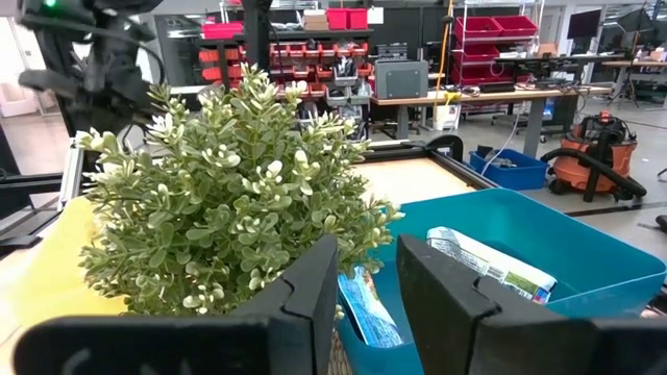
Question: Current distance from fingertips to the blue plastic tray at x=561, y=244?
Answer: 328 mm

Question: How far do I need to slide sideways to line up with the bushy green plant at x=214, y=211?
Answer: left 68 mm

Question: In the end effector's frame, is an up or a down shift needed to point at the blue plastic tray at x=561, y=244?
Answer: down

